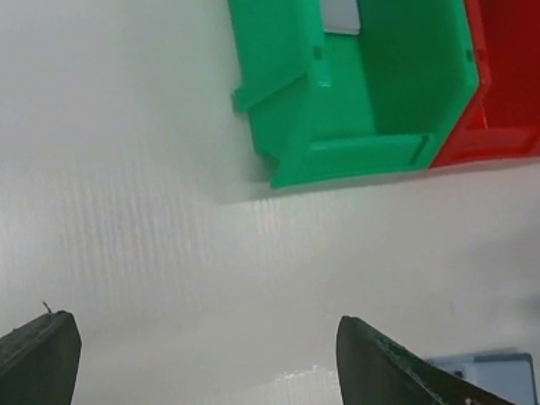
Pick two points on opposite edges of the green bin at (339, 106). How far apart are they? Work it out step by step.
Physical size ≈ 13.2 cm
Edges: (240, 57), (467, 18)
Size in the image = √((467 - 240)² + (57 - 18)²) = 230 px
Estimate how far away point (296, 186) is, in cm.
34.6
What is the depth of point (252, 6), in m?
0.303
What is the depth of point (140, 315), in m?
0.292
